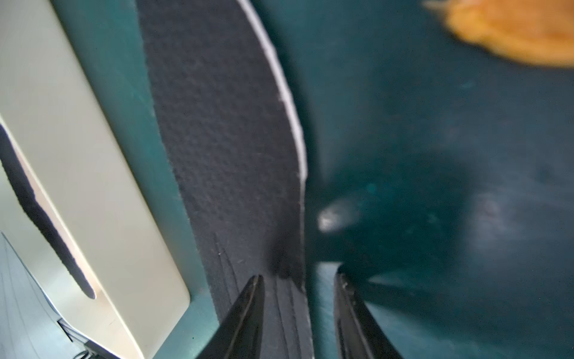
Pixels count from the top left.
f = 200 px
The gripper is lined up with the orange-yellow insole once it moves 4.9 centimetres right and 9.5 centimetres up.
